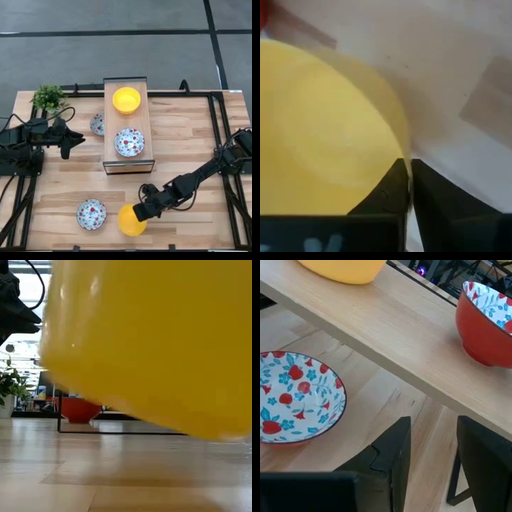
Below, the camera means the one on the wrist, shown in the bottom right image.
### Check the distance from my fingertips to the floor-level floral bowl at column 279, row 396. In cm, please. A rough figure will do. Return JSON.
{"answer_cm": 24}

